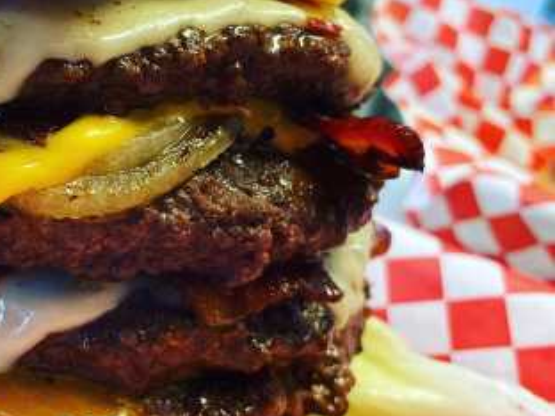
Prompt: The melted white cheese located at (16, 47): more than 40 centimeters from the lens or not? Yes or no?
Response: no

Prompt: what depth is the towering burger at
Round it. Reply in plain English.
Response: The camera is 27 centimeters from the towering burger.

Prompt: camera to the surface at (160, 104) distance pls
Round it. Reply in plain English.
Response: I'd estimate 28 centimeters.

